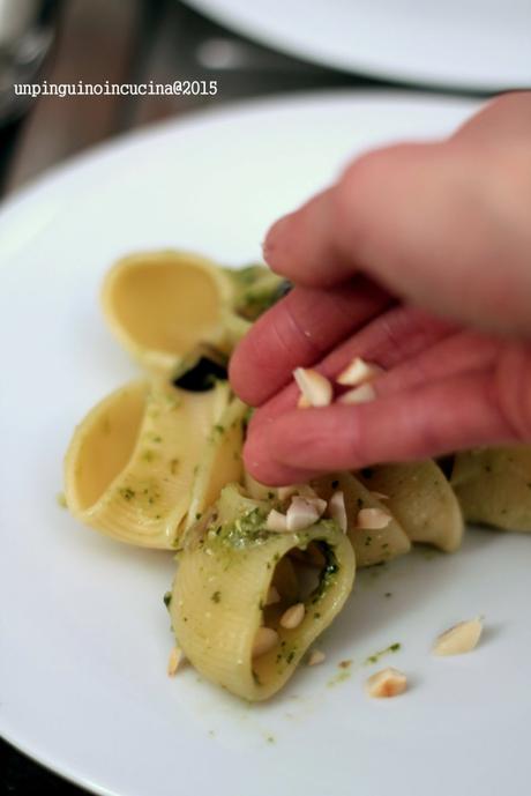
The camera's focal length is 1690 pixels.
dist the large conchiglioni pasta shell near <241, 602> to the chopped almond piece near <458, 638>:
4.2 cm
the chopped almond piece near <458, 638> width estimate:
0.5 cm
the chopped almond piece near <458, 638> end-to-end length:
1.1 cm
